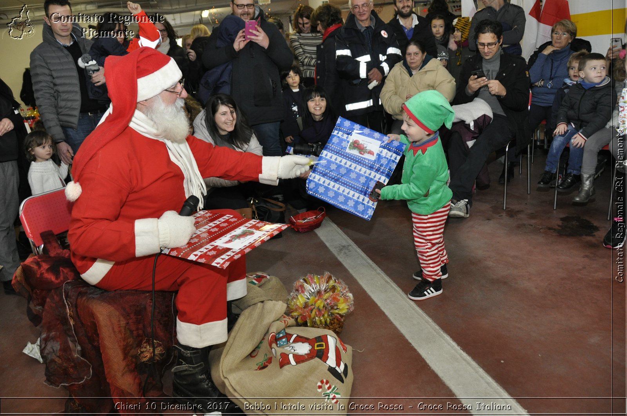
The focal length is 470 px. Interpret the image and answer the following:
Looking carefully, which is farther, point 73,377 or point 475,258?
point 475,258

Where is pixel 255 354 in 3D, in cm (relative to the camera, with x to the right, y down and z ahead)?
(-32, 81, 262)

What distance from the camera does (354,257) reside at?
4.02m

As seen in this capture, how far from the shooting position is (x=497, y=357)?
257 cm

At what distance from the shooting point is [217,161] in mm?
2949

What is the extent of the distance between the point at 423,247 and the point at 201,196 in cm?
153

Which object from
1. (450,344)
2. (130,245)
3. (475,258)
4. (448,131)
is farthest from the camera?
(448,131)

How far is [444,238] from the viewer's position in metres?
4.20

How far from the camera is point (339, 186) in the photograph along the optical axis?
3.44m

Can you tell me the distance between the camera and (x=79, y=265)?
2326 mm

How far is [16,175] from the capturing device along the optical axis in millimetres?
4090

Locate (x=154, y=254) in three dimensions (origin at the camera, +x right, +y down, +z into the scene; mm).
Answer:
(-815, 241, 2430)

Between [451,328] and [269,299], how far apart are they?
3.68 feet

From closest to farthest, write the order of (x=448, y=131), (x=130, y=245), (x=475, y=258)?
(x=130, y=245) < (x=475, y=258) < (x=448, y=131)

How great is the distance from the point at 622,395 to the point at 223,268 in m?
1.96

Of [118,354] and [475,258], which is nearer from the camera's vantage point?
[118,354]

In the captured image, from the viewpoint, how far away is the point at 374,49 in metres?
5.13

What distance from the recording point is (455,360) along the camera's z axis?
2578mm

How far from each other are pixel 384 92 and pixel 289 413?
3735mm

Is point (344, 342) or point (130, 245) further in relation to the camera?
point (344, 342)

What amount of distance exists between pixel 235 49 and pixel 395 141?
2.09 metres

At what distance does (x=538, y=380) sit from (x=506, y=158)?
2.98m

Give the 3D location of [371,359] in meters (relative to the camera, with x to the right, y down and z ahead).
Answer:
(0.33, 0.86, 2.68)
